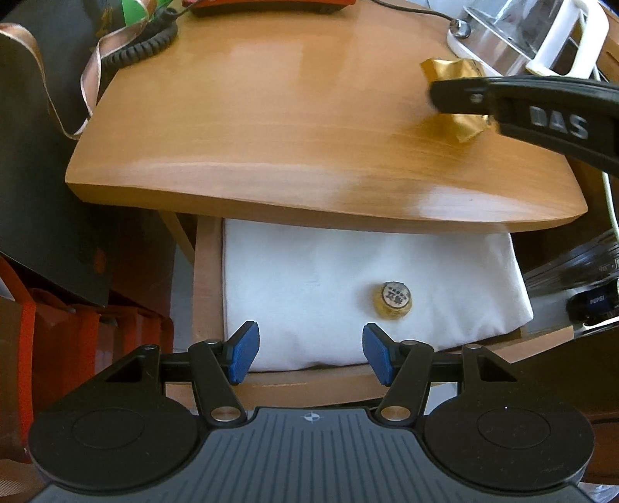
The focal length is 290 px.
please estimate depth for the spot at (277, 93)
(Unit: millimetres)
About 167 mm.
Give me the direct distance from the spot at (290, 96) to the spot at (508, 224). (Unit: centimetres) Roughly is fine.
Just about 18 cm.
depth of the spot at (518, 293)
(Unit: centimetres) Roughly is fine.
Its depth is about 23 cm.
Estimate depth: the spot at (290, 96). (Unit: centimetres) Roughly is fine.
Estimated at 17 cm.
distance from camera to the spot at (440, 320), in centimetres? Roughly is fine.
I'd say 29 cm.
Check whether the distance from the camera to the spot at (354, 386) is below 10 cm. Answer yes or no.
No.
